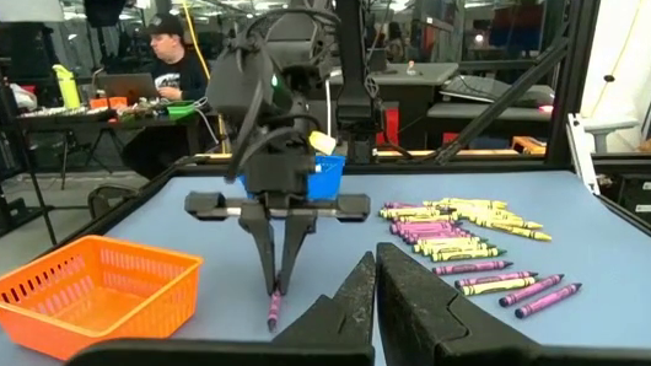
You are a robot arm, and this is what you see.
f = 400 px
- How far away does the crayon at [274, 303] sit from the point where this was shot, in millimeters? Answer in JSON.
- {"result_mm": 370}
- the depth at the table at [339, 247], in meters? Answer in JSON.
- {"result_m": 0.489}
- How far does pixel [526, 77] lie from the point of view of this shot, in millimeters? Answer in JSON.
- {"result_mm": 689}
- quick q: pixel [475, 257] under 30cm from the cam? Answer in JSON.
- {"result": false}
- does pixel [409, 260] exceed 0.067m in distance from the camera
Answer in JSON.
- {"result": true}
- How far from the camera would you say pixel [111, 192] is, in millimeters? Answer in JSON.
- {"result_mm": 641}
